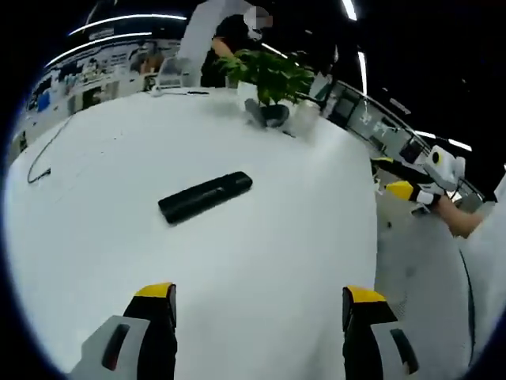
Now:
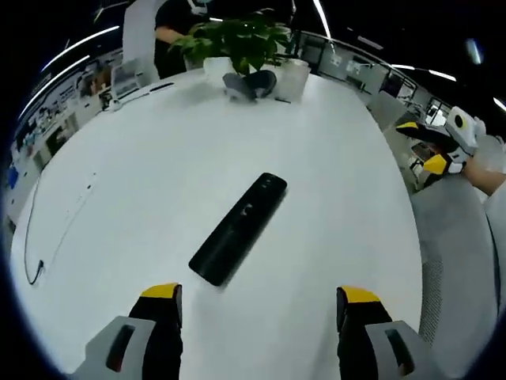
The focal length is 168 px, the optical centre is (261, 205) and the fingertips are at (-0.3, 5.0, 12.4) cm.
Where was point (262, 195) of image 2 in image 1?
[232, 185]
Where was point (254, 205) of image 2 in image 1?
[223, 188]
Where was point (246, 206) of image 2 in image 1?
[218, 188]
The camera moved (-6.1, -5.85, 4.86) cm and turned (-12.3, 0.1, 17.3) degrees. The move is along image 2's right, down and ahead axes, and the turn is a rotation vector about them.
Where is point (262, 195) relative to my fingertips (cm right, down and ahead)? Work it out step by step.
Same point in image 1: (232, 185)
Lens distortion: small
Corrected for the turn = (232, 185) rotated by (12.3, -0.1, -17.3) degrees = (220, 158)
Disparity in x = 220 - 262 = -42 px
Pixels from centre = 220 - 261 = -41 px
Depth = (focal length × move right - pixels from centre × move ahead) / disparity = (168 × (-6.1) - (-41) × 4.86) / (-42) = (-1024.8 - (-199.26)) / (-42) = -825.54 / (-42) = 19.7 cm
Right of the camera = (x - centre x) × depth / focal length = (262 - 261) × 19.7 / 168 = 0.1 cm
Down from the camera = (y - centre y) × depth / focal length = (195 - 205) × 19.7 / 168 = -1.2 cm
Offset = (right, down, depth) - fingertips = (0.1, -1.2, 19.7) - (-0.3, 5.0, 12.4) = (0.4, -6.2, 7.3) cm
Between the fingers? no
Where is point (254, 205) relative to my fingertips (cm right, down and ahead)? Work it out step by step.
Same point in image 1: (223, 188)
Lens distortion: small
Corrected for the turn = (223, 188) rotated by (12.3, -0.1, -17.3) degrees = (212, 164)
Disparity in x = 212 - 254 = -42 px
Pixels from centre = 212 - 261 = -49 px
Depth = (focal length × move right - pixels from centre × move ahead) / disparity = (168 × (-6.1) - (-49) × 4.86) / (-42) = (-1024.8 - (-238.14)) / (-42) = -786.66 / (-42) = 18.7 cm
Right of the camera = (x - centre x) × depth / focal length = (254 - 261) × 18.7 / 168 = -0.8 cm
Down from the camera = (y - centre y) × depth / focal length = (205 - 205) × 18.7 / 168 = 0.0 cm
Offset = (right, down, depth) - fingertips = (-0.8, 0.0, 18.7) - (-0.3, 5.0, 12.4) = (-0.5, -5.0, 6.3) cm
Between the fingers? no
